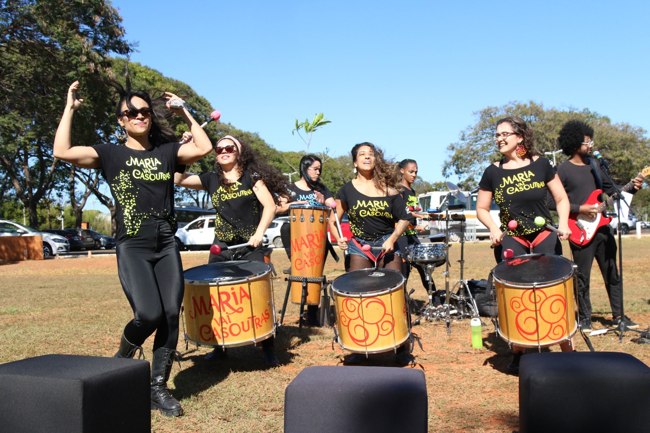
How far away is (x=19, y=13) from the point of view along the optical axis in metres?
19.0

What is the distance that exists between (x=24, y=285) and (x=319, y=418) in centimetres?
1200

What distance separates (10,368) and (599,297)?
8.56 metres

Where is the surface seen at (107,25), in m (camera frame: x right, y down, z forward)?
(-8.30, -7.29, 21.30)

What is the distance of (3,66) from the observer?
19844mm

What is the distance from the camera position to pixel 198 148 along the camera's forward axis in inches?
162

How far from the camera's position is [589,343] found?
15.2ft

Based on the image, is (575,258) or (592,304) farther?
(592,304)

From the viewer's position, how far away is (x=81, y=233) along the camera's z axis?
34.5 meters

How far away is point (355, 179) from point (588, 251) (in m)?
2.74

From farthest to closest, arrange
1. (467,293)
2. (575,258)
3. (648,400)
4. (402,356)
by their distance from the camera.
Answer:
(467,293), (575,258), (402,356), (648,400)

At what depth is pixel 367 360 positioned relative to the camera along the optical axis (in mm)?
5402

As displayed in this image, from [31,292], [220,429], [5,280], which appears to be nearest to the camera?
[220,429]

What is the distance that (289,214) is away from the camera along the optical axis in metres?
6.32

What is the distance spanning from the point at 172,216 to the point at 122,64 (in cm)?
3293

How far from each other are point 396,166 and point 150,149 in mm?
2553

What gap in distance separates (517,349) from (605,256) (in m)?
2.35

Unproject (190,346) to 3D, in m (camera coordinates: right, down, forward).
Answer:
(-1.47, 1.43, 6.13)

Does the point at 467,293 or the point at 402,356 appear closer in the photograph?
the point at 402,356

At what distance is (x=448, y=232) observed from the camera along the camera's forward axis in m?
6.96

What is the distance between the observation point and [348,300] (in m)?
4.50

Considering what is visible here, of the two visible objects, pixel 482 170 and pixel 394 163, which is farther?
pixel 482 170

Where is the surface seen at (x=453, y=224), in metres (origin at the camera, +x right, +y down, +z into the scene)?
(1.66, 0.11, 7.22)
